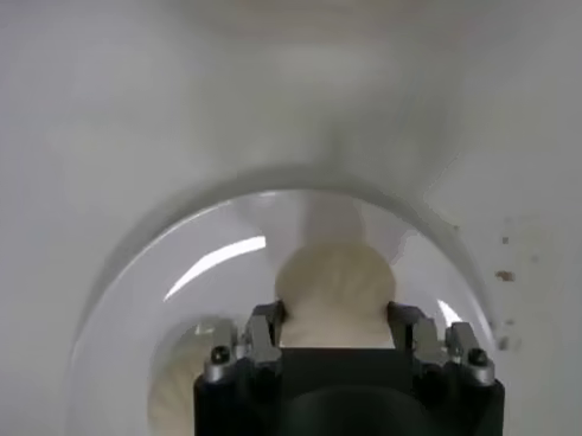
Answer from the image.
The spot at pixel (376,327) closer than the spot at pixel (313,109)? True or false?

True

Say the depth of the spot at pixel (571,188). Answer in centimetres. Digits only.

31.9

Quick one: depth of the spot at pixel (29,177) (centimetres)? Digits only.

29.5

what depth is the spot at pixel (507,94) at
Answer in centimetres. Digits only.

31.7

Depth estimate for the spot at pixel (558,236), please. Answer in centimetres. Digits only.

31.7

Based on this photo, what's the distance between the spot at pixel (571,188) and the spot at pixel (29,177) (centimetres)? Digits only.

42.9

